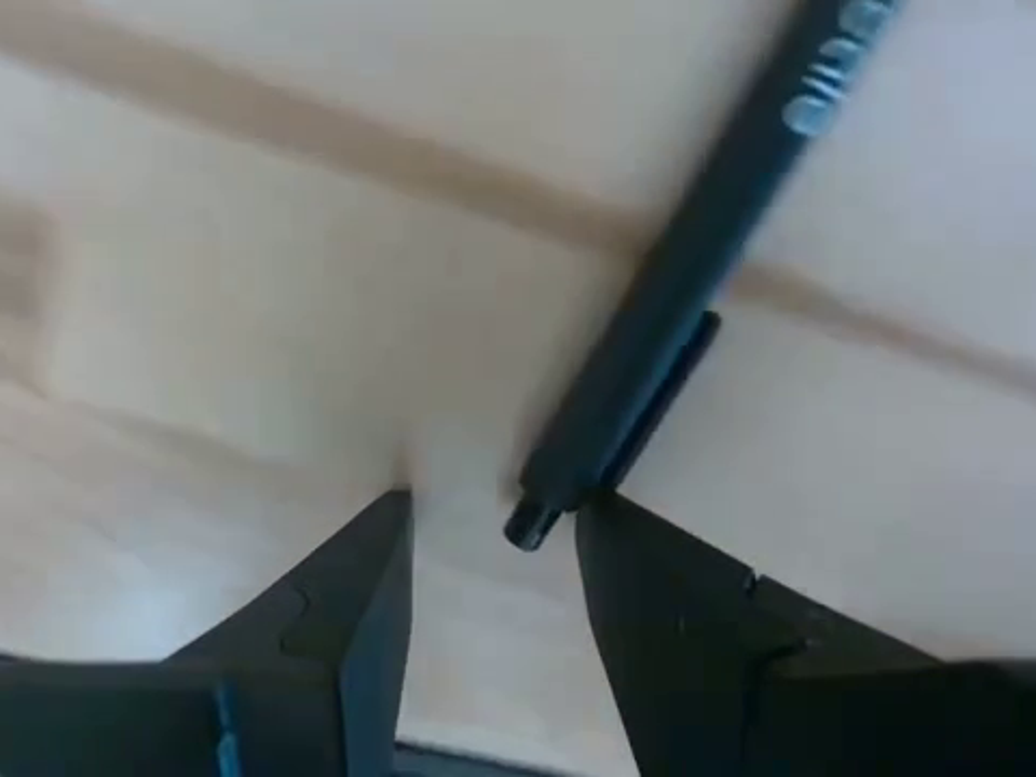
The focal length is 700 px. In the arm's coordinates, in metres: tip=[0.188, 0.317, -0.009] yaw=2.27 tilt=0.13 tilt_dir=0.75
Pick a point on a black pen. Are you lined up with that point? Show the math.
Black pen: at (685, 281)
Where the gripper would land: (495, 497)
Error right in the picture ≈ 0.023 m
Error up in the picture ≈ 0.037 m
Picture right, in the arm's axes = (cos(yaw), sin(yaw)) = (cos(2.27), sin(2.27)) = (-0.644, 0.765)
Picture up, in the arm's axes = (-sin(yaw), cos(yaw)) = (-0.765, -0.644)
Move = error right · picture right + error up · picture up = 0.023 · (-0.644, 0.765) + 0.037 · (-0.765, -0.644) = (-0.043, -0.006) m
New position = tip + move = (0.188, 0.317) + (-0.043, -0.006) = (0.145, 0.311) m
Distance to move = √((-0.043)² + (-0.006)²) = 0.043 m
Lined up (within 0.02 m)? 0.043 ≥ 0.02, so no
